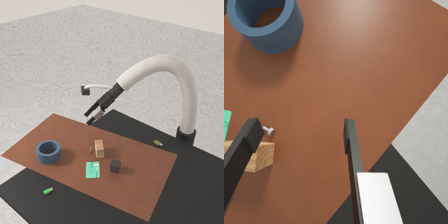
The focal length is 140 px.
* **far object the bolt at (269,131) vs the block at (255,161):** the bolt
* **est. distance the block at (255,161) to pixel (227,134):** 9.9 cm
* **depth reading for pixel (272,21):** 24.9 cm
* **straight-line distance pixel (296,168) to pixel (275,10):** 27.3 cm
* **the bolt at (269,131)–pixel (305,179) distance:** 9.0 cm
* **distance between pixel (275,132) and pixel (402,56):** 23.3 cm
* **pixel (227,134) range from camera:** 22.8 cm
* **depth at pixel (305,179):** 21.4 cm
